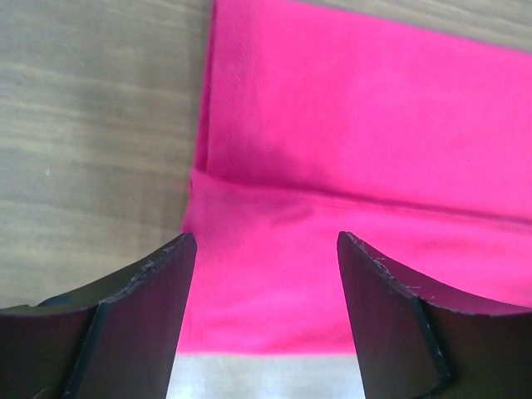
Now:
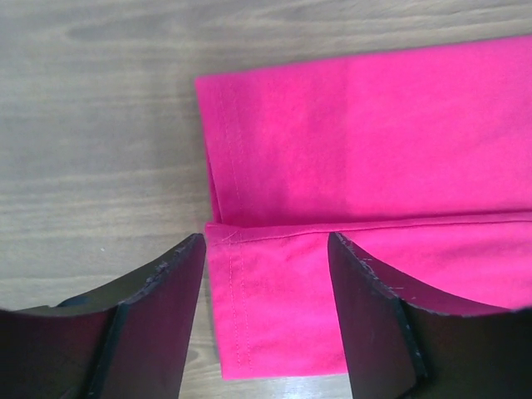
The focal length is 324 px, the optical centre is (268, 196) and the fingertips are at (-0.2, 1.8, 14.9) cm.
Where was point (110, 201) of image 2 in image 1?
[74, 113]
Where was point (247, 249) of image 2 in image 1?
[230, 206]
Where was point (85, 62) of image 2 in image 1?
out of view
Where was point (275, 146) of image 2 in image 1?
[285, 93]
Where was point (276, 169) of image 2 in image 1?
[279, 118]
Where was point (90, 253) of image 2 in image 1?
[27, 174]
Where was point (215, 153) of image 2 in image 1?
[219, 84]
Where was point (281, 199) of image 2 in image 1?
[277, 156]
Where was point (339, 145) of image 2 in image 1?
[349, 109]
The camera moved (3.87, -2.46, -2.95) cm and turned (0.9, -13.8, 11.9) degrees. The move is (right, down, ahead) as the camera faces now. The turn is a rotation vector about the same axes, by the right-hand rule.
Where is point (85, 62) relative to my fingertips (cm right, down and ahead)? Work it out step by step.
Same point in image 1: out of view, so can't triangulate
Estimated depth ≈ 18.8 cm
Right of the camera = (x - centre x) × depth / focal length = (85 - 268) × 18.8 / 324 = -10.6 cm
Down from the camera = (y - centre y) × depth / focal length = (62 - 196) × 18.8 / 324 = -7.8 cm
From the fingertips = (right, down, depth) - fingertips = (-10.6, -7.8, 18.8) - (-0.2, 1.8, 14.9) = (-10.4, -9.6, 3.9) cm
If I closed now, would that point be between the fingertips? no
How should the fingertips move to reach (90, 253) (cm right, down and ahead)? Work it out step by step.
Same point in image 1: (27, 174)
Lens distortion: small
With the camera's turn undone = (27, 174) rotated by (-0.9, 13.8, -11.9) degrees = (132, 218)
Disparity in x = 132 - 90 = 42 px
Pixels from centre = 132 - 268 = -136 px
Depth = (focal length × move right - pixels from centre × move ahead) / disparity = (324 × 3.87 - (-136) × (-2.95)) / 42 = (1253.88 - 401.2) / 42 = 852.68 / 42 = 20.3 cm
Right of the camera = (x - centre x) × depth / focal length = (90 - 268) × 20.3 / 324 = -11.2 cm
Down from the camera = (y - centre y) × depth / focal length = (253 - 196) × 20.3 / 324 = 3.6 cm
From the fingertips = (right, down, depth) - fingertips = (-11.2, 3.6, 20.3) - (-0.2, 1.8, 14.9) = (-11.0, 1.8, 5.4) cm
If I closed now, would that point be between the fingertips? no
